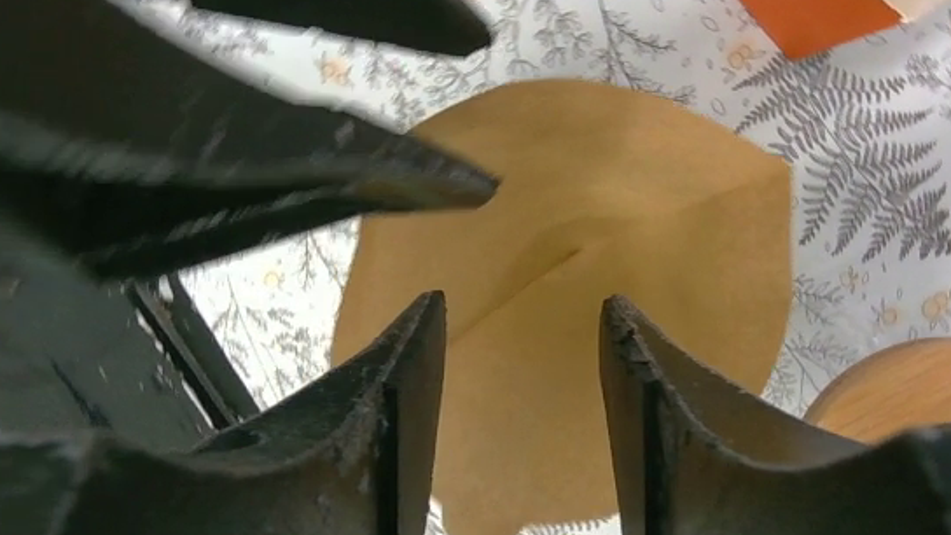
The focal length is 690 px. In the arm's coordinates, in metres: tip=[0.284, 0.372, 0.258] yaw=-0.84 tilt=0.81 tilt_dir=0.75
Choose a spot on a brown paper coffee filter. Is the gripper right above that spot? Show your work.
Brown paper coffee filter: at (631, 198)
Where the gripper would land: (524, 273)
Gap right in the image ≈ 0.031 m
Gap up in the image ≈ 0.022 m
Image right, in the arm's axes = (cos(yaw), sin(yaw)) = (cos(-0.84), sin(-0.84)) = (0.667, -0.745)
Image up, in the arm's axes = (-sin(yaw), cos(yaw)) = (0.745, 0.667)
Move = gap right × image right + gap up × image up = 0.031 × (0.667, -0.745) + 0.022 × (0.745, 0.667) = (0.037, -0.008) m
Target = tip + move = (0.284, 0.372) + (0.037, -0.008) = (0.321, 0.364) m
Distance to move = √(0.037² + (-0.008)²) = 0.038 m
Lined up (within 0.02 m)? 0.038 ≥ 0.02, so no
